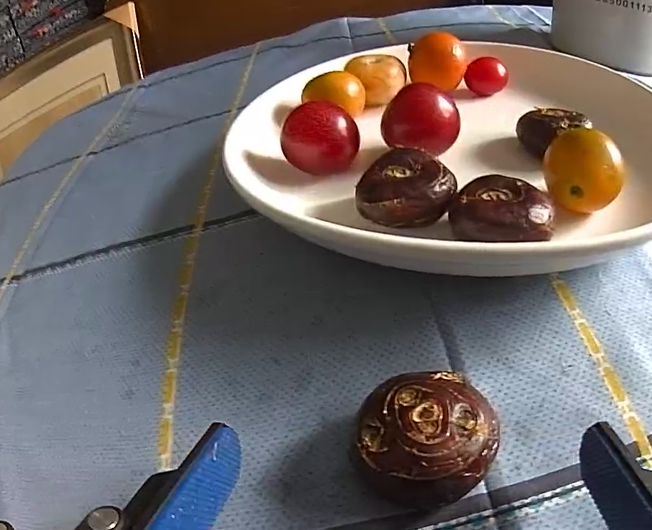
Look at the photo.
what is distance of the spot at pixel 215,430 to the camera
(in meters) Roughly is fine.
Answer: 0.10 meters or so.
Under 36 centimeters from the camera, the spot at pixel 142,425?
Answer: Yes.
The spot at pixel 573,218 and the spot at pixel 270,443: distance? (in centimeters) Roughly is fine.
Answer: My estimate is 15 centimeters.
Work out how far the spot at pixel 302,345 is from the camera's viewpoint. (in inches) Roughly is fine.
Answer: 6 inches.
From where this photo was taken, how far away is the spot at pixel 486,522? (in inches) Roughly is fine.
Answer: It's about 4 inches away.
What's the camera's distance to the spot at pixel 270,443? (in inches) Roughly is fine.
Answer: Approximately 5 inches.
